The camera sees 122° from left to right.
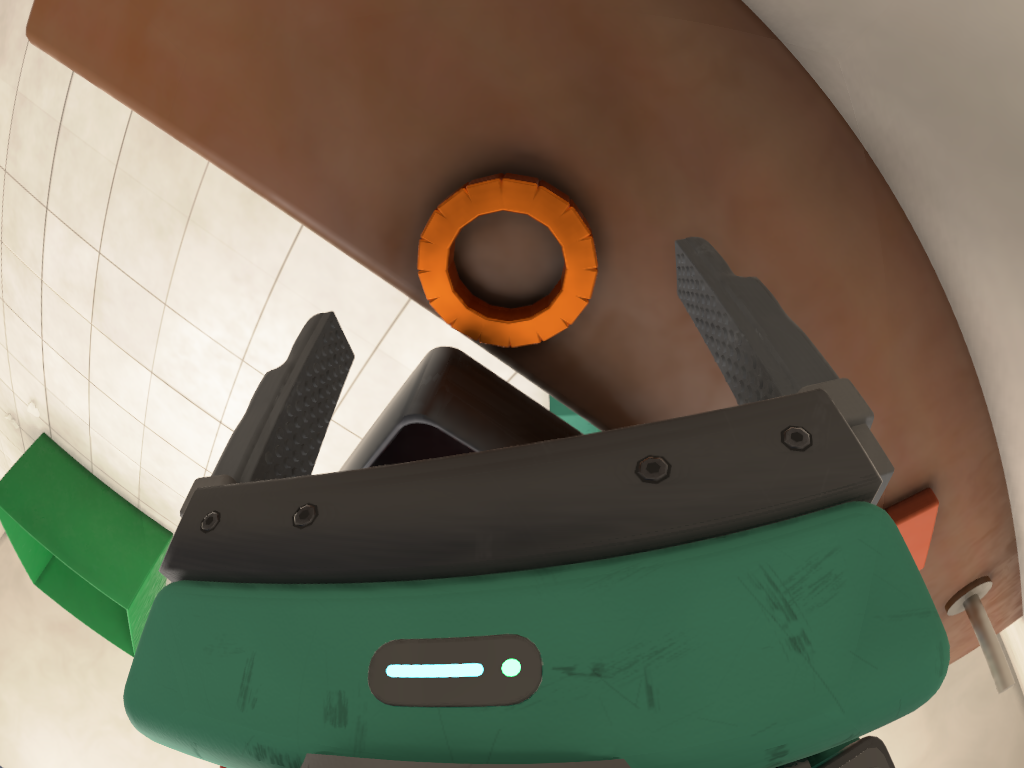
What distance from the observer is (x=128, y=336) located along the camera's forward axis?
1.180 meters

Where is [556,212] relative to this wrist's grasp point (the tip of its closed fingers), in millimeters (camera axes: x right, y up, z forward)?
(17, 29, 1)

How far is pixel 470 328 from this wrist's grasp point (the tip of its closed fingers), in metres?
0.032

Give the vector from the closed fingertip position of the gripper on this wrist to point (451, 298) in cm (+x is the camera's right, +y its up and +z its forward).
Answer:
(-1.9, 0.4, 2.2)

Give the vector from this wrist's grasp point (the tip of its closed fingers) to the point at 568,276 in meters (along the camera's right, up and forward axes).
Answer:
(0.022, 0.010, 0.013)

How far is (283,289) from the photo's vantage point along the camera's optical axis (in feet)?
3.469

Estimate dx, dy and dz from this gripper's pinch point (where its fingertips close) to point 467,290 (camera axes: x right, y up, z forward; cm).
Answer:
(-1.4, 0.9, 3.0)

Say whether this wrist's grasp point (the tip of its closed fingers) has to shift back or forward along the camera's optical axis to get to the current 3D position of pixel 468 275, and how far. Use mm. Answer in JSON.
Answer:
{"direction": "forward", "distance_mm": 29}

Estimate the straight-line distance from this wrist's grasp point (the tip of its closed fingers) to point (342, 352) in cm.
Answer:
5.6

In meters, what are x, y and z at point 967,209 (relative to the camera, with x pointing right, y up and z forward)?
(0.137, 0.052, 0.091)

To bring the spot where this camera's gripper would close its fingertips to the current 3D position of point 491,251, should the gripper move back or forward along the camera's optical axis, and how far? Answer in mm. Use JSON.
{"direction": "forward", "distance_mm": 23}

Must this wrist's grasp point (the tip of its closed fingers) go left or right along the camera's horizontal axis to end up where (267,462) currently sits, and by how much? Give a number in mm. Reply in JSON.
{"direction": "left", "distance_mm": 55}

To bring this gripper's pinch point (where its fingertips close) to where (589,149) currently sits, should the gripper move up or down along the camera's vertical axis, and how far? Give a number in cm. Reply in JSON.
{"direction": "up", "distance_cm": 5.2}

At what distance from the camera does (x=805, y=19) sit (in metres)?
0.091

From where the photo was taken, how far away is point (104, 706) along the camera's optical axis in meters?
2.332

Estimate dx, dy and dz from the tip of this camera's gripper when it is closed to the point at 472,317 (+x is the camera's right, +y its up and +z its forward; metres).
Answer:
(-0.012, -0.003, 0.025)

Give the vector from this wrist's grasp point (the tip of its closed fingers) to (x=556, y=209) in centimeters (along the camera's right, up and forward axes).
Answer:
(1.7, 3.0, 0.0)

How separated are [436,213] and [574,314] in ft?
0.198

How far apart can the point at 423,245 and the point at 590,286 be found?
0.060m

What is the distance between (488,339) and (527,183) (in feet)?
0.199
